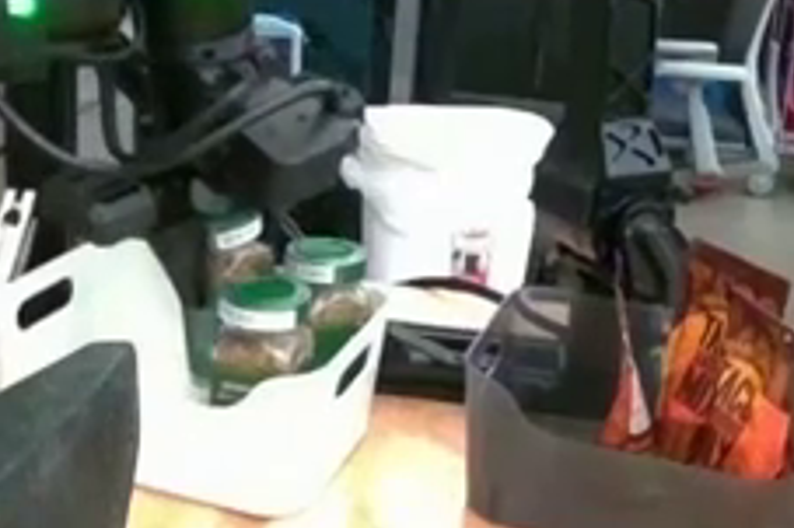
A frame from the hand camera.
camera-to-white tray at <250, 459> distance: 22.1 in
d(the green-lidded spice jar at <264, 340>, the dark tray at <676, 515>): 8.4 in
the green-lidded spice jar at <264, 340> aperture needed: 1.9 in
